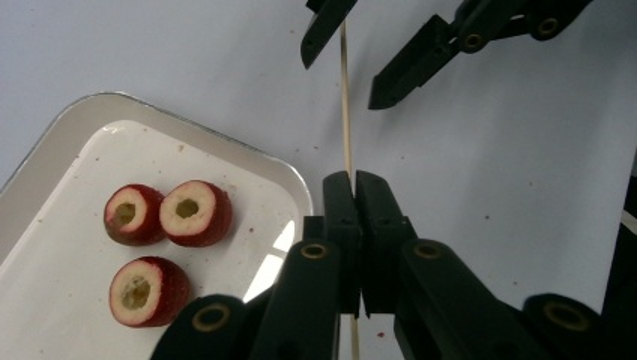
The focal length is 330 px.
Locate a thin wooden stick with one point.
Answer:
[346,98]

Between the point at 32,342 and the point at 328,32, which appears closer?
the point at 328,32

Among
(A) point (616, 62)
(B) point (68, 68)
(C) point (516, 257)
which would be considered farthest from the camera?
(B) point (68, 68)

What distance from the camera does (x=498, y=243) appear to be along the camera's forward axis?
147 millimetres

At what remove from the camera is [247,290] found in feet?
0.493

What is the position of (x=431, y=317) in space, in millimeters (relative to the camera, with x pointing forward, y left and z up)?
(56, -20, -24)

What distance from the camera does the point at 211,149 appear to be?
168 millimetres

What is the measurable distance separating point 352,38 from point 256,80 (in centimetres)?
6.1

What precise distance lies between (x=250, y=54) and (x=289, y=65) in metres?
0.026

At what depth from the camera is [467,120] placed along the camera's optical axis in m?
0.166

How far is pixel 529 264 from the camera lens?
5.62 inches

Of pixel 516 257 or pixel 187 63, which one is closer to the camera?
pixel 516 257

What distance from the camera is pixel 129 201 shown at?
15.0 cm

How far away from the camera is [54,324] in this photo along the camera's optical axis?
15.5cm

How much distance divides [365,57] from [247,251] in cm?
12.3

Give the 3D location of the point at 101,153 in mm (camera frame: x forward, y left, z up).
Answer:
(180, 121, 15)

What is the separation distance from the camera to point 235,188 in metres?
0.165

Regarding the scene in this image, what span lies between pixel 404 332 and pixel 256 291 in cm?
9.4
